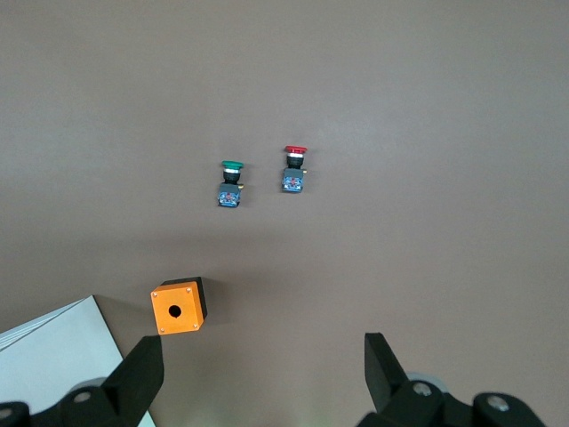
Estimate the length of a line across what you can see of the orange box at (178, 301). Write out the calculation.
True size: about 9.0 cm
Edges: (174, 280), (184, 331)
Apparent size = sqrt((184 - 174)^2 + (331 - 280)^2) = 52 px
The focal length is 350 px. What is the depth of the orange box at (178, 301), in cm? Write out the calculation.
Depth = focal length * true size / apparent size = 350 * 9.0 / 52 = 60.6 cm
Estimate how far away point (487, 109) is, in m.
0.601
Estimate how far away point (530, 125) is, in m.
0.603
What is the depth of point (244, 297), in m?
0.652
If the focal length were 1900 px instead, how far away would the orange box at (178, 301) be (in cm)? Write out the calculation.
Depth = focal length * true size / apparent size = 1900 * 9.0 / 52 = 328.8 cm
